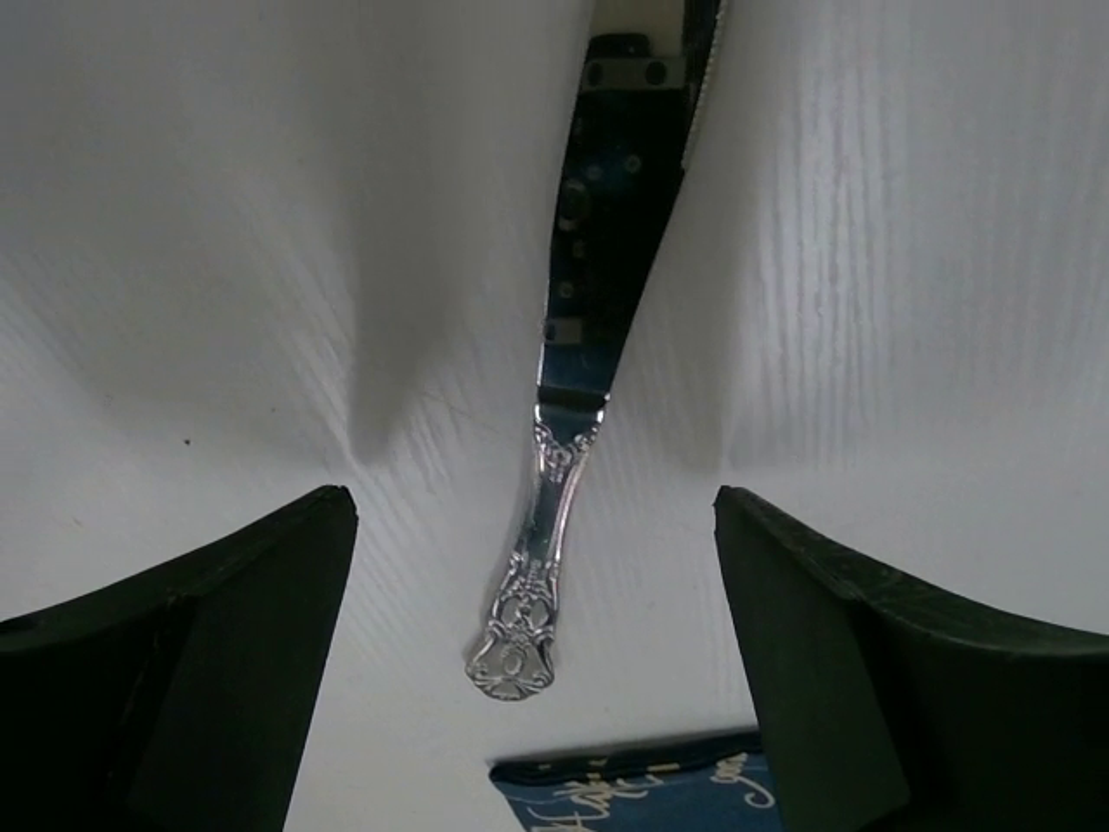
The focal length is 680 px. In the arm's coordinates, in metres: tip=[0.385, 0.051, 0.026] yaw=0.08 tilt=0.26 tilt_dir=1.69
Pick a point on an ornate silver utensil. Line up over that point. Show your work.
Ornate silver utensil: pixel (551, 494)
Going straight down, the gripper lands at: (534, 479)
Error right in the picture ≈ 0.004 m
Error up in the picture ≈ -0.005 m
Picture right, in the arm's axes = (cos(yaw), sin(yaw)) = (cos(0.08), sin(0.08)) = (0.997, 0.080)
Picture up, in the arm's axes = (-sin(yaw), cos(yaw)) = (-0.080, 0.997)
Move = error right × picture right + error up × picture up = 0.004 × (0.997, 0.080) + (-0.005) × (-0.080, 0.997) = (0.004, -0.005) m
New position = tip + move = (0.385, 0.051) + (0.004, -0.005) = (0.389, 0.046) m
Length of the move = √(0.004² + (-0.005)²) = 0.006 m
Lined up before moving (within 0.02 m)? 0.006 < 0.02, so yes
